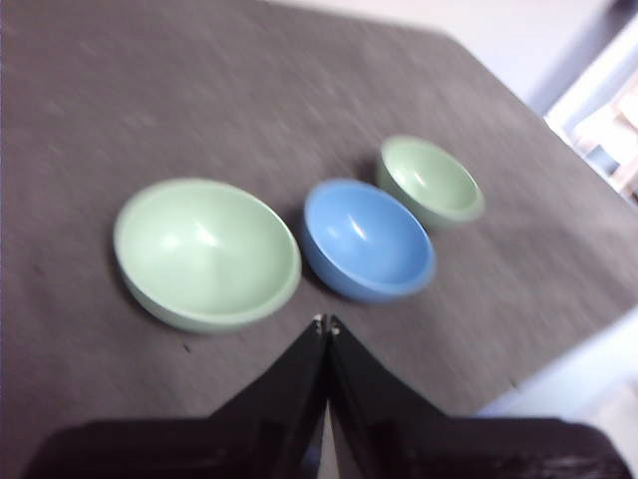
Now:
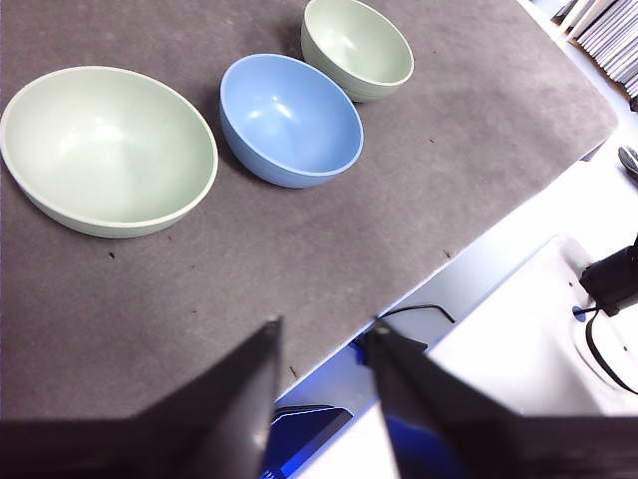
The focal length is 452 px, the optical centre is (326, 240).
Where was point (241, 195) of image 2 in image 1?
[311, 304]
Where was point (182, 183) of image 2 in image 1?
[261, 286]
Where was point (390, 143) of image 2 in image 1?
[455, 270]
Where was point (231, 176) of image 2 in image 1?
[304, 285]
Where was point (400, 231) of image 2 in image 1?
[465, 358]
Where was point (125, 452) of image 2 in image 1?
on the gripper
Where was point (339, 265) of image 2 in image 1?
hidden
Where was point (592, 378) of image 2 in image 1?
out of view
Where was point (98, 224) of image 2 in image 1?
[186, 314]
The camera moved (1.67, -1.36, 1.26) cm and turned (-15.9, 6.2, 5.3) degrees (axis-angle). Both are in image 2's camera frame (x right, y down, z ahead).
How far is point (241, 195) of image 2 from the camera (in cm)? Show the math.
Same point in image 1: (311, 304)
Lens distortion: small
With the camera's turn undone = (311, 304) rotated by (15.9, -6.2, -5.3) degrees = (262, 181)
Parallax in x = 262 - 241 = 21 px
Pixels from centre = 262 - 326 = -64 px
Depth = (focal length * move right - pixels from centre * move ahead) / parallax = (452 * 1.67 - (-64) * 1.26) / 21 = (754.84 - (-80.64)) / 21 = 835.48 / 21 = 39.8 cm
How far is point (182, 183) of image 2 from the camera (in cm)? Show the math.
Same point in image 1: (261, 286)
Lens distortion: small
With the camera's turn undone = (261, 286) rotated by (15.9, -6.2, -5.3) degrees = (208, 168)
Parallax in x = 208 - 182 = 26 px
Pixels from centre = 208 - 326 = -118 px
Depth = (focal length * move right - pixels from centre * move ahead) / parallax = (452 * 1.67 - (-118) * 1.26) / 26 = (754.84 - (-148.68)) / 26 = 903.52 / 26 = 34.8 cm
